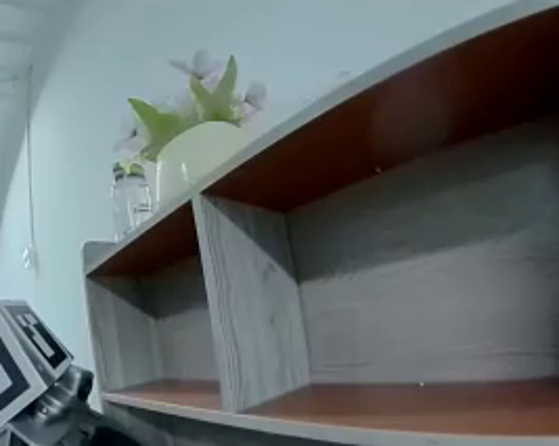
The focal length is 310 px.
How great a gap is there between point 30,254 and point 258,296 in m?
1.434

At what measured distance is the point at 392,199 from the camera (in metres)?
0.328

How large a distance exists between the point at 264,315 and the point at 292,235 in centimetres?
11.4

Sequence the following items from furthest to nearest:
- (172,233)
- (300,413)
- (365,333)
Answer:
(172,233) → (365,333) → (300,413)

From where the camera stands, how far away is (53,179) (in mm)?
1054

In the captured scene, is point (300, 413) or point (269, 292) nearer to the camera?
point (300, 413)

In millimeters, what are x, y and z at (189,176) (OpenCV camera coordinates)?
(-90, -50, 330)

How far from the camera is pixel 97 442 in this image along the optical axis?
15.8 centimetres

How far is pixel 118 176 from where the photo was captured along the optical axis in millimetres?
493

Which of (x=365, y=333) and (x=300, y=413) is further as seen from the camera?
(x=365, y=333)

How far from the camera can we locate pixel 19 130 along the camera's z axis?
1.602 metres

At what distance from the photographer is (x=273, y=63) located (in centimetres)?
44.1

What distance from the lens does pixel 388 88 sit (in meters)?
0.216

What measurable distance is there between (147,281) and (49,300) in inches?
32.50

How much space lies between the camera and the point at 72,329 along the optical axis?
0.830 m

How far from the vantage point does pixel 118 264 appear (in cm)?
44.3

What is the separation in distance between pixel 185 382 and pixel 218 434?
98mm

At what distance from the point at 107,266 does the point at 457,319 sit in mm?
454

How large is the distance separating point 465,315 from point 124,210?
0.480 meters

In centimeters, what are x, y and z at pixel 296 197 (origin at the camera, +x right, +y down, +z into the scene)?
(1.8, -2.7, 36.3)

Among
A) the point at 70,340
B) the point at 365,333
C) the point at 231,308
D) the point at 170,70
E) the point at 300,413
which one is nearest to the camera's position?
the point at 300,413

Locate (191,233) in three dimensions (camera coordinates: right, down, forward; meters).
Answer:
(-0.107, 0.010, 0.391)

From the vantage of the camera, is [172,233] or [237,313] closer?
[237,313]
